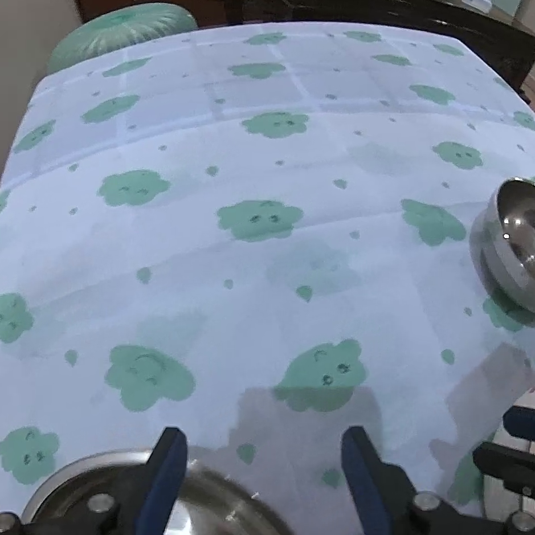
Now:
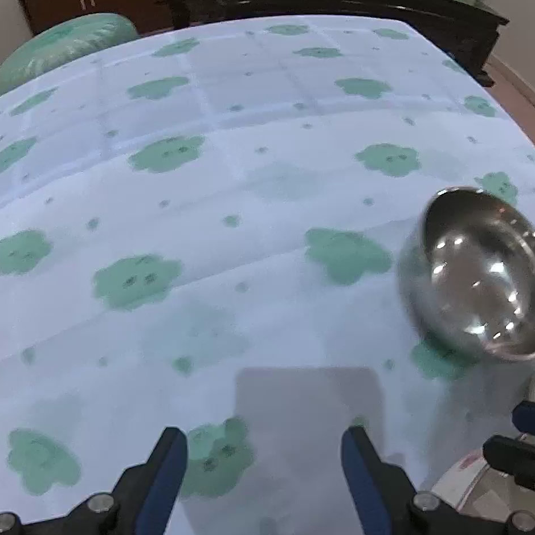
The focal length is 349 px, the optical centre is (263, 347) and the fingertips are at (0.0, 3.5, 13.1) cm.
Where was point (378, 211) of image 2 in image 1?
[454, 193]
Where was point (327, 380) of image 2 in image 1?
[424, 317]
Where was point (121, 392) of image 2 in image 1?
[244, 312]
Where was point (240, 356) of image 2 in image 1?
[354, 290]
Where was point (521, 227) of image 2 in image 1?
out of view
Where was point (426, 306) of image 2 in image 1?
[497, 266]
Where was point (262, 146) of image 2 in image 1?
[358, 129]
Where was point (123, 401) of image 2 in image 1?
[246, 320]
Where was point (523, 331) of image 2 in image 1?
out of view
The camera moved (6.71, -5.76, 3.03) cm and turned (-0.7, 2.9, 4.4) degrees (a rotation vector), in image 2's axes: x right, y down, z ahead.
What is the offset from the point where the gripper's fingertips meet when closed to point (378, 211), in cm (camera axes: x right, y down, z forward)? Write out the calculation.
Match in image 1: (454, 193)
Lens distortion: too large to triangulate
Depth by eye: about 26.1 cm
Right of the camera: about 9.5 cm
Down from the camera: about -11.2 cm
From the fingertips = (right, down, depth) - fingertips = (9.5, -11.2, 26.1) - (0.0, 3.5, 13.1) = (9.5, -14.7, 13.0) cm
Is that point where the fingertips would close? no
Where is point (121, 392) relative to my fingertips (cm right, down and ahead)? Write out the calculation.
Match in image 1: (244, 312)
Lens distortion: too large to triangulate
Depth by eye: about 21.8 cm
Right of the camera: about -9.5 cm
Down from the camera: about 3.0 cm
From the fingertips = (right, down, depth) - fingertips = (-9.5, 3.0, 21.8) - (0.0, 3.5, 13.1) = (-9.5, -0.5, 8.7) cm
Is that point where the fingertips would close? no
